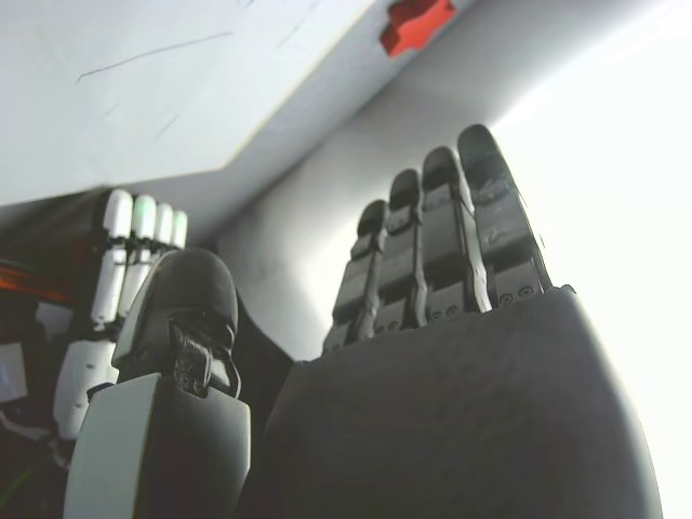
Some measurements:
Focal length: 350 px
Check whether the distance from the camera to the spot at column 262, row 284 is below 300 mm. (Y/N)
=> N
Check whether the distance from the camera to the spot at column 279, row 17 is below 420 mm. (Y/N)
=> Y
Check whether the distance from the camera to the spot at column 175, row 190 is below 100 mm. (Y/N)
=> N
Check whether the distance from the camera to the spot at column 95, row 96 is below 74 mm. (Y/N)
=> N
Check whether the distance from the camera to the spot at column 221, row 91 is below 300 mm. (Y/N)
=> Y
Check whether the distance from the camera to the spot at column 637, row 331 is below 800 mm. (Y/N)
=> Y
